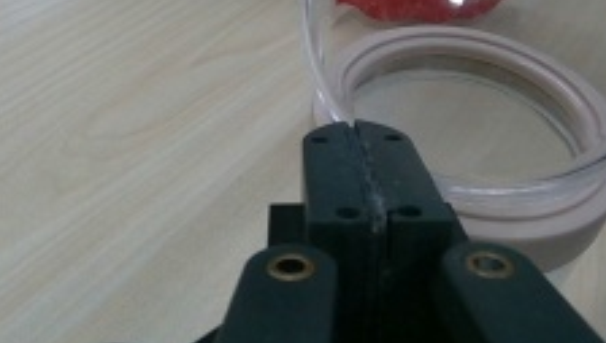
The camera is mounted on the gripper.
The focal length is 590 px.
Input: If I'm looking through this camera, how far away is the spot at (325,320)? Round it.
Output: Approximately 6 cm
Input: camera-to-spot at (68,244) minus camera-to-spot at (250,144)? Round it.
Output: Approximately -4 cm
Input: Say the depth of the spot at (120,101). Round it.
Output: Approximately 28 cm
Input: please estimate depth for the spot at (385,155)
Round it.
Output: Approximately 10 cm
